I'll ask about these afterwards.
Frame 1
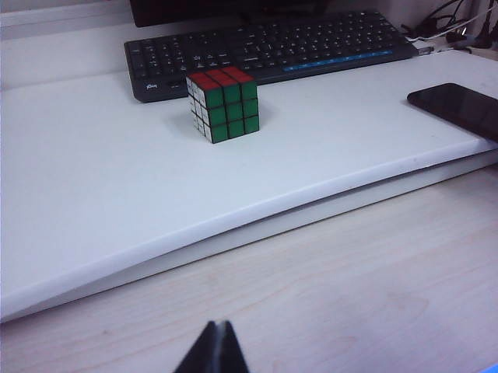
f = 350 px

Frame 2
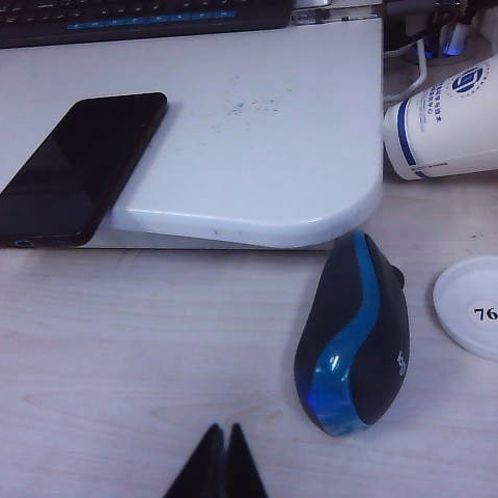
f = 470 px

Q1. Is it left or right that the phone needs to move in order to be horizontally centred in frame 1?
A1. left

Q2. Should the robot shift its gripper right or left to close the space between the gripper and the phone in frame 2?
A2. left

